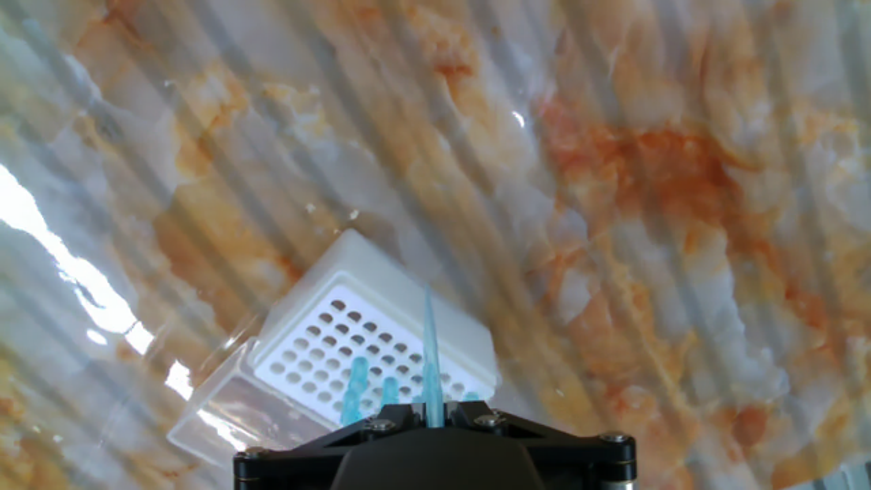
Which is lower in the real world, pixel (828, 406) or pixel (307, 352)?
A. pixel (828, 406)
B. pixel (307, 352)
A
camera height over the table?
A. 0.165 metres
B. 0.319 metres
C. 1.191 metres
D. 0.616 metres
B
